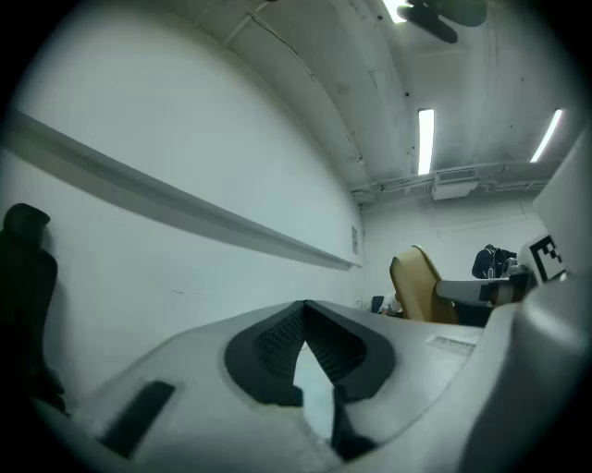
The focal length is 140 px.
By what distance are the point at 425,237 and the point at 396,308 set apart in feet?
5.763

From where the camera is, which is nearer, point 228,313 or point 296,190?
point 228,313

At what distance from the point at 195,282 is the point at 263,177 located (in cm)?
85.0

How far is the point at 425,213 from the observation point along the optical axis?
8.376 ft

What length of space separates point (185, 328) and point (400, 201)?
417.1cm

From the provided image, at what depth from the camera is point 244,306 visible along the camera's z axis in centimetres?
92.4

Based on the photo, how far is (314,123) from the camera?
158.4cm

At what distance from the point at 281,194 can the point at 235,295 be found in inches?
33.94

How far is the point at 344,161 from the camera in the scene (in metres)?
2.153

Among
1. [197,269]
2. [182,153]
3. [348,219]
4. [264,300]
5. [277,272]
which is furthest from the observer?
[348,219]

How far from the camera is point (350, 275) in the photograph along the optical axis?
2.742 meters

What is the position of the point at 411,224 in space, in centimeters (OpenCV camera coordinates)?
(259.0, -26.2, 269.1)

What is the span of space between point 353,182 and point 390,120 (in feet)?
4.351

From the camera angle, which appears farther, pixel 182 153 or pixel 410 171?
pixel 410 171

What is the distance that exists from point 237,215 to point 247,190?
190mm

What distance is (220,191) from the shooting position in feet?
2.392

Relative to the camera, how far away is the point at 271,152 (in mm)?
1092

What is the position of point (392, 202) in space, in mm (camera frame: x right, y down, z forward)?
(2344, -814, 3041)

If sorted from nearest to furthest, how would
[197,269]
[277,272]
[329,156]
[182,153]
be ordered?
[182,153] → [197,269] → [277,272] → [329,156]

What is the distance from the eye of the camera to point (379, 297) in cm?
246.6

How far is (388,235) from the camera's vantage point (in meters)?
2.927

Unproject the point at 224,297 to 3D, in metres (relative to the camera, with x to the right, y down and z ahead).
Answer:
(-0.490, 0.417, 0.820)
